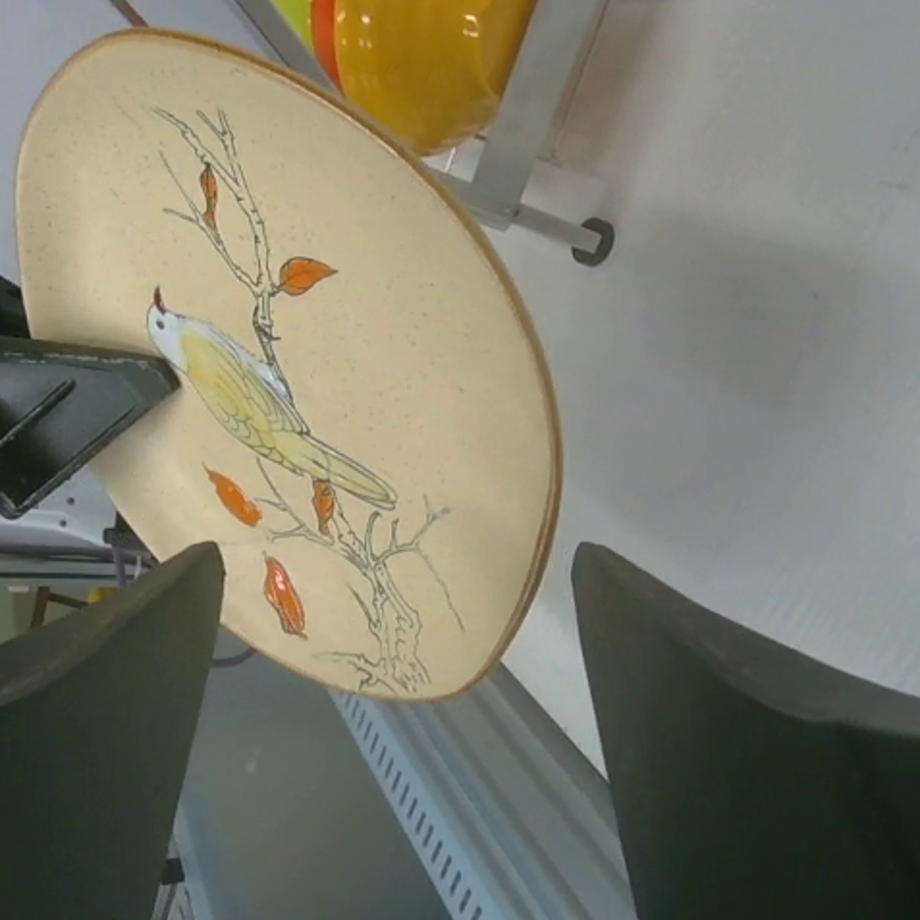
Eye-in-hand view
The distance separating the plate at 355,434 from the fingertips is 6.2 cm.
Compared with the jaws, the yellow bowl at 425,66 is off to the right.
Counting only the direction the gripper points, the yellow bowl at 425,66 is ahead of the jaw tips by 25.8 cm.
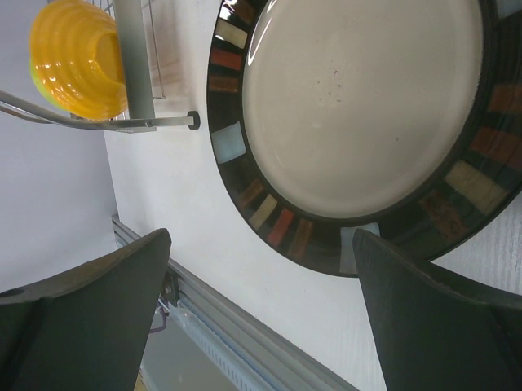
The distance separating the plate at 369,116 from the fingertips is 9.4 cm.
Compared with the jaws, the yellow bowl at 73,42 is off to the left.
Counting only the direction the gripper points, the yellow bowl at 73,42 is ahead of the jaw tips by 24.3 cm.
